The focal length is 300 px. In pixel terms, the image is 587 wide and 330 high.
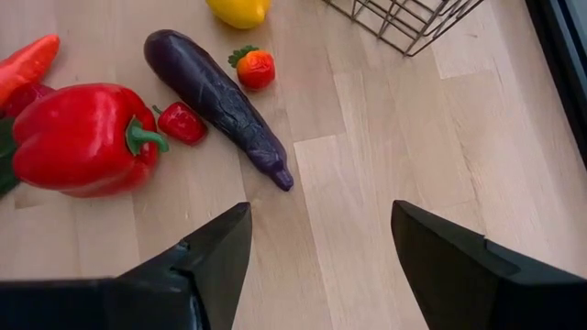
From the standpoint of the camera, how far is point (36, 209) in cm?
24.6

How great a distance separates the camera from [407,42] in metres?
0.277

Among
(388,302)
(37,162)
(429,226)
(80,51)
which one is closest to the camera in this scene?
(429,226)

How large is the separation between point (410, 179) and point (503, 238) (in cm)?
9.0

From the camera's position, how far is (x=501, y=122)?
26.4 cm

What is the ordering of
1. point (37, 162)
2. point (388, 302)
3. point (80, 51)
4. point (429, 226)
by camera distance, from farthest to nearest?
point (80, 51), point (388, 302), point (37, 162), point (429, 226)

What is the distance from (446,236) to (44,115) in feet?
0.769

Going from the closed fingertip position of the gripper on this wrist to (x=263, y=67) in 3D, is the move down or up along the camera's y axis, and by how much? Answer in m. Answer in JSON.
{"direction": "up", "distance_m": 0.098}

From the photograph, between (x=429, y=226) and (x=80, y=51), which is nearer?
(x=429, y=226)

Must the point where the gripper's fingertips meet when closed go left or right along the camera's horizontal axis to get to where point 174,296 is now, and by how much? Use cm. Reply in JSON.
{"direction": "left", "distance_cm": 3.1}

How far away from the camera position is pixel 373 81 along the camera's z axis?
0.885 ft

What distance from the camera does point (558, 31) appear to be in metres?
0.262

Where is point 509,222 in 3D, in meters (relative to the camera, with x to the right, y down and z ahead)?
(0.183, 0.048, 0.249)

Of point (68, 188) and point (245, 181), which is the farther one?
point (245, 181)

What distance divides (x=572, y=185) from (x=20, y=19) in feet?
1.702

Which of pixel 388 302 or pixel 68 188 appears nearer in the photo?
pixel 68 188

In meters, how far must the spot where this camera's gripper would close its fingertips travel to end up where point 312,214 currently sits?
0.142

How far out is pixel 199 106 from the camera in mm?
233

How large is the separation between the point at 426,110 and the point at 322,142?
0.099 meters

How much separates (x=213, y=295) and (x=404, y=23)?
0.292 metres

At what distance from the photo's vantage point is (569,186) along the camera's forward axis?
254 mm

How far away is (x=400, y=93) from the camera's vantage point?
0.268m

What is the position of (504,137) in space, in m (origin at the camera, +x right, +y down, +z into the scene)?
(0.187, -0.025, 0.262)

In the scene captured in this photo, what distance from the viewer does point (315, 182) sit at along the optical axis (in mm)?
254

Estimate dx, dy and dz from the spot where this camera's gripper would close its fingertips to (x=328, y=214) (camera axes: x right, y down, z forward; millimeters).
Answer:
(19, 23, 140)

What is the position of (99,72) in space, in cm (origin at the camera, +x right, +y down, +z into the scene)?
(-17.6, -8.4, 26.8)

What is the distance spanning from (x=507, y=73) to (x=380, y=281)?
221mm
